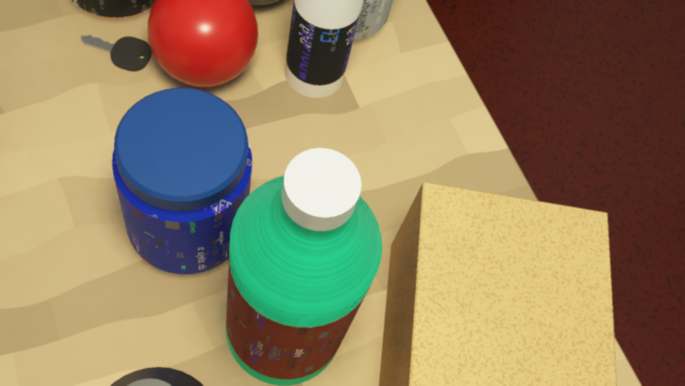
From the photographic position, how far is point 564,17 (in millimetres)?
1845

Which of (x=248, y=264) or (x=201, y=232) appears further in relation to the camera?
(x=201, y=232)

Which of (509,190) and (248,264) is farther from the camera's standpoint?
(509,190)

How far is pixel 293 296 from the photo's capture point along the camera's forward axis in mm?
332

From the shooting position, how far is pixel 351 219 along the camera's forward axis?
0.32 meters

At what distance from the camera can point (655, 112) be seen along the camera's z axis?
1.76m

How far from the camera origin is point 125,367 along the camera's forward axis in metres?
0.44

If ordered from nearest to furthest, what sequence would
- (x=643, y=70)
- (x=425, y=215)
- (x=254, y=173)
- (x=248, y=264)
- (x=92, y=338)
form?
(x=248, y=264), (x=425, y=215), (x=92, y=338), (x=254, y=173), (x=643, y=70)

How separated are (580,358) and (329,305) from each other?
14.0 cm

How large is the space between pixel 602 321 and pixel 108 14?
1.238ft

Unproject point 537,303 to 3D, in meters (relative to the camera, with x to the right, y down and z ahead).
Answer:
(0.100, 0.057, 0.401)

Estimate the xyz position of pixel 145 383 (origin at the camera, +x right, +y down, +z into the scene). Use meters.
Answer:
(-0.079, 0.077, 0.316)

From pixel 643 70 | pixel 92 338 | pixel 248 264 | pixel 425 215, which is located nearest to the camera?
pixel 248 264

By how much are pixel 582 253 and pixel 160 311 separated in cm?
24.2

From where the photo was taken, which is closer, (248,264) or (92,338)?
(248,264)

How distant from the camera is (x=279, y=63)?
55.4 centimetres

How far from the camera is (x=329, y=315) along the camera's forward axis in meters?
0.34

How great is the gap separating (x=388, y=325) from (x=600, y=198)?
1279 mm

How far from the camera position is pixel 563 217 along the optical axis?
0.43 meters

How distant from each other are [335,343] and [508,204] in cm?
12.0

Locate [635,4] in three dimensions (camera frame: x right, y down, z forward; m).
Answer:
(0.711, -0.455, 1.898)

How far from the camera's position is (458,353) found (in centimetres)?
38.3

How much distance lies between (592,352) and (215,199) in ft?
0.67
